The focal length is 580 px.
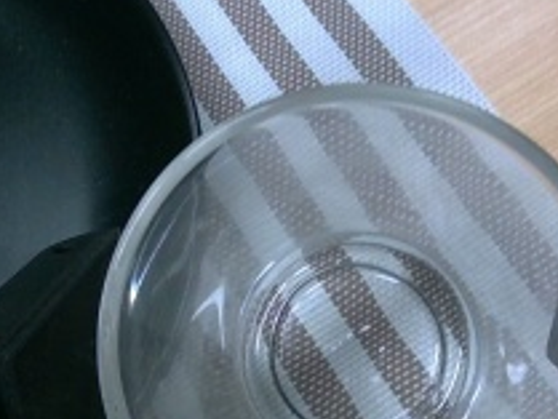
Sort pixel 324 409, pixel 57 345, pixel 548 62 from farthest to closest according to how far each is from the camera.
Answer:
1. pixel 548 62
2. pixel 324 409
3. pixel 57 345

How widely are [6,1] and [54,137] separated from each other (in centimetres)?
4.9

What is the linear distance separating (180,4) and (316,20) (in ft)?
0.15

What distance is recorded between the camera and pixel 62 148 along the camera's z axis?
180 millimetres

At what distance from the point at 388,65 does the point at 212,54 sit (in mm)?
56

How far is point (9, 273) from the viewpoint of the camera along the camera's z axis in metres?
0.17

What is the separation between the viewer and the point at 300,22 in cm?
18.8

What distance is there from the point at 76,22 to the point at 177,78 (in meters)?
0.05

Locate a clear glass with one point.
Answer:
[369,334]

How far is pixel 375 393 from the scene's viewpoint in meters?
0.15

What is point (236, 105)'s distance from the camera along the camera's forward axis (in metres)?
0.18

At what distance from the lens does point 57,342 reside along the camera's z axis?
0.07 m

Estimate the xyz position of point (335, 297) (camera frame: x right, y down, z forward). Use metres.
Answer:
(0.015, 0.024, 0.155)

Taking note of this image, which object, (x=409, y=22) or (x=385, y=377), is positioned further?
(x=409, y=22)

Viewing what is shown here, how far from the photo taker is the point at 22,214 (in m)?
0.18

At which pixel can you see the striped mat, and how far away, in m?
(316, 20), 0.187 m

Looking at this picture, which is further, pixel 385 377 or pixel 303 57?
pixel 303 57

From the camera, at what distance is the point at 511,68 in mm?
175

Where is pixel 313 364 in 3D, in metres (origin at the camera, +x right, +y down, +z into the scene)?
(0.009, 0.041, 0.152)
